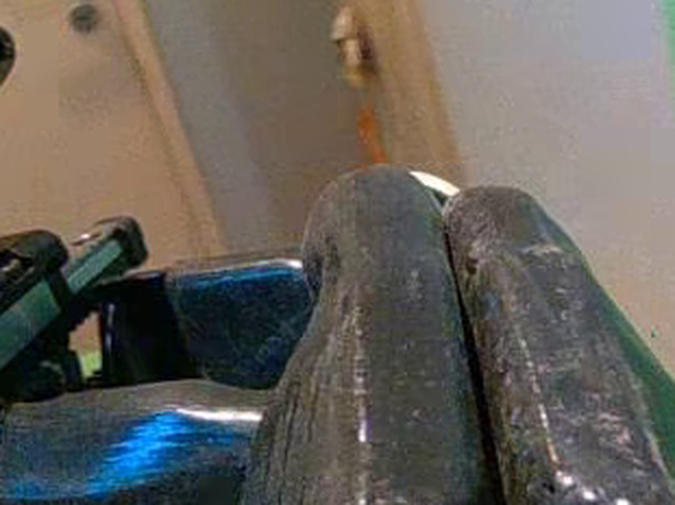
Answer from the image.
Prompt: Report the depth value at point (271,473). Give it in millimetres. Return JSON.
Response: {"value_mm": 63}

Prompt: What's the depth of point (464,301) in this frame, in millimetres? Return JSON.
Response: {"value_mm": 78}

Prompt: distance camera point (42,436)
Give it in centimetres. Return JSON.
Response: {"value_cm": 13.0}

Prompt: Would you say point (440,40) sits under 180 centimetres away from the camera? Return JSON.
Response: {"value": true}

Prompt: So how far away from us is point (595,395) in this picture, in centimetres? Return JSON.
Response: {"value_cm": 6.3}

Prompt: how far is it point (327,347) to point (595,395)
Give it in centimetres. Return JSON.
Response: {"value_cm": 2.0}

